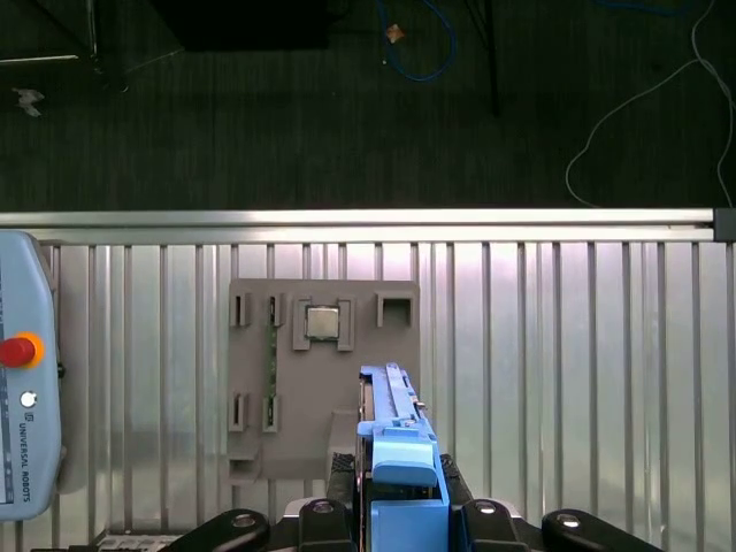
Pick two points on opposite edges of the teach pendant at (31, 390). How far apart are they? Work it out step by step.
Physical span ≈ 28.6 cm
Edges: (31, 236), (31, 519)
Span in pixels = 519 - 236 = 283 px
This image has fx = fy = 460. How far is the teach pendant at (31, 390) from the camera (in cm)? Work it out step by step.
Depth = focal length × physical span / span in pixels = 460 × 28.6 / 283 = 46.5 cm
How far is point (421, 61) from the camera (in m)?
1.328
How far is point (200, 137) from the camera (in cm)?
131.3
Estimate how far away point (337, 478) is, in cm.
12.9
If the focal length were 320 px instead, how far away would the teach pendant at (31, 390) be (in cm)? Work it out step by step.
Depth = focal length × physical span / span in pixels = 320 × 28.6 / 283 = 32.3 cm
